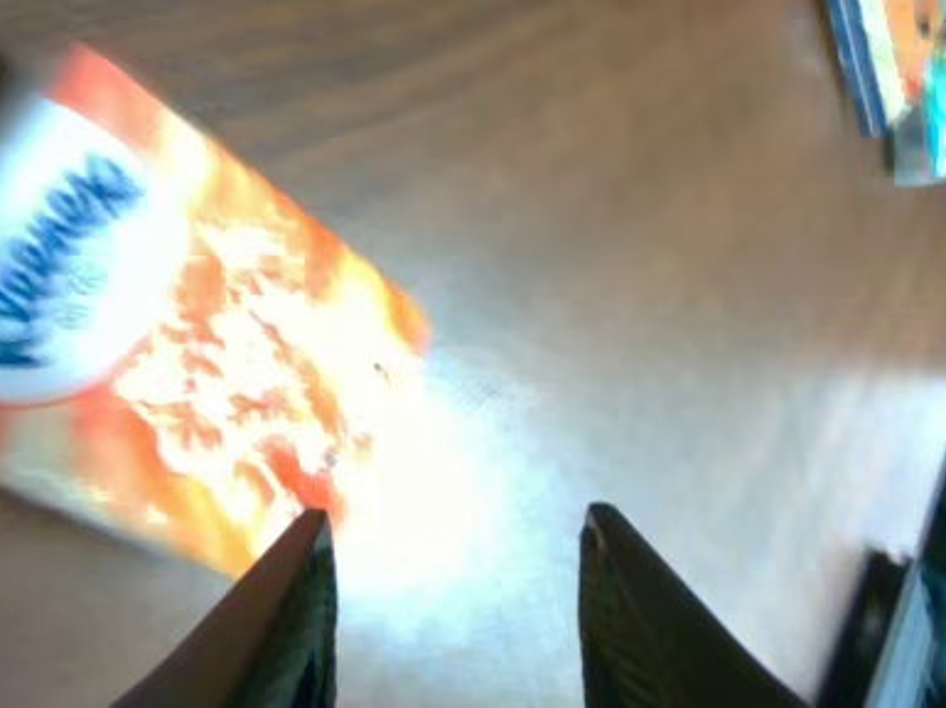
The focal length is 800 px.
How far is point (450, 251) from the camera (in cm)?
19.0
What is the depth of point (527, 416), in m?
0.208
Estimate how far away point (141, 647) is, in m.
0.132
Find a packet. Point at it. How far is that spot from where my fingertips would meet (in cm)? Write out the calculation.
Where the fingertips would meet: pixel (456, 549), depth ≈ 9.5 cm
Packet: pixel (99, 323), depth ≈ 10.2 cm
Forward = object depth − fingertip depth = 10.2 − 9.5 = 0.7 cm
Right of the fingertips ≈ -4.6 cm
Down from the fingertips ≈ -2.6 cm
Total distance = √(forward² + right² + down²) = √(0.7² + (-4.6)² + (-2.6)²) = 5.3 cm
